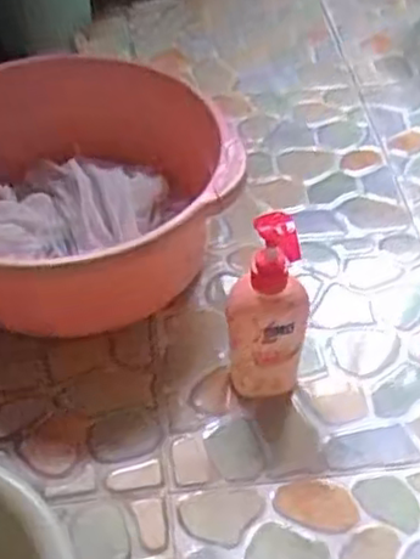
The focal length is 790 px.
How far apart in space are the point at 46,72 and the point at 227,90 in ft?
0.984

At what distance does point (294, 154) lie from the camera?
972mm

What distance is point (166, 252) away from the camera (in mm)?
698

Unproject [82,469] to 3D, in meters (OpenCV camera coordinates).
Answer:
(-0.107, 0.159, 0.647)

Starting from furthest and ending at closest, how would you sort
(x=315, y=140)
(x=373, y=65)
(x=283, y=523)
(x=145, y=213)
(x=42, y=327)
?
(x=373, y=65), (x=315, y=140), (x=145, y=213), (x=42, y=327), (x=283, y=523)

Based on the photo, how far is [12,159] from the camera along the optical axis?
92.8 centimetres

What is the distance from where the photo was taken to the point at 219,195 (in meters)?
0.707

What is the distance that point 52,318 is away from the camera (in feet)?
2.342

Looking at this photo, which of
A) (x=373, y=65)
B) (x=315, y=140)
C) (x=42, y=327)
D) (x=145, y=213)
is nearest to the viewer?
(x=42, y=327)

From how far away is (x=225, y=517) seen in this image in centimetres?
61.9

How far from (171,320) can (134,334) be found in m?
0.039

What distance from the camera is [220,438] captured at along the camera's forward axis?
676 millimetres

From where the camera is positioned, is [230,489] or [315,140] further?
[315,140]

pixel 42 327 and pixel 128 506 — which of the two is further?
pixel 42 327

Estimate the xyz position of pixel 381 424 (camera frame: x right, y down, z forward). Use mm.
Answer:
(154, 130, 692)

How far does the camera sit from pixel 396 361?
74.2 centimetres

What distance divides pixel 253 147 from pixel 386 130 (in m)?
0.170

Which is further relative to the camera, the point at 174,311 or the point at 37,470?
the point at 174,311

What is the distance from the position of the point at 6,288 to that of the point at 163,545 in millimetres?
253

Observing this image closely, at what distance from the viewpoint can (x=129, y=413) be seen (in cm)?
69.0

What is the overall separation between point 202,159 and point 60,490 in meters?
0.442

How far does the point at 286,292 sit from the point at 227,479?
0.538ft

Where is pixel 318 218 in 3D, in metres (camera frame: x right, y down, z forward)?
(0.119, -0.066, 0.878)
